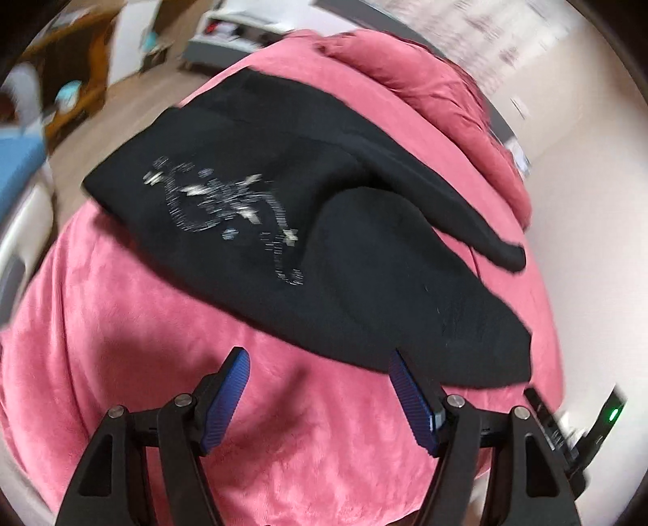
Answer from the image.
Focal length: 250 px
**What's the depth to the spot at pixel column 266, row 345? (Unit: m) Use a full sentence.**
From the viewpoint of this photo, the spot at pixel column 266, row 345 is 0.179 m away.

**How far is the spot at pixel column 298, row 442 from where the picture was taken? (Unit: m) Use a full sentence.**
The spot at pixel column 298, row 442 lies at roughly 0.161 m from the camera.

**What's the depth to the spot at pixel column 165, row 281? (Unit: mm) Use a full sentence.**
The distance between the lens and the spot at pixel column 165, row 281 is 157 mm.

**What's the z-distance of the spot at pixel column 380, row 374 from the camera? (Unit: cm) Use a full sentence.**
The spot at pixel column 380, row 374 appears at a camera distance of 22.1 cm.

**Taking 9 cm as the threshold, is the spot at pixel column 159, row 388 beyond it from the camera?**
yes

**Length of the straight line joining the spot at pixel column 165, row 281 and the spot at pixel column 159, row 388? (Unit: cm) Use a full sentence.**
The spot at pixel column 165, row 281 and the spot at pixel column 159, row 388 are 7.6 cm apart.

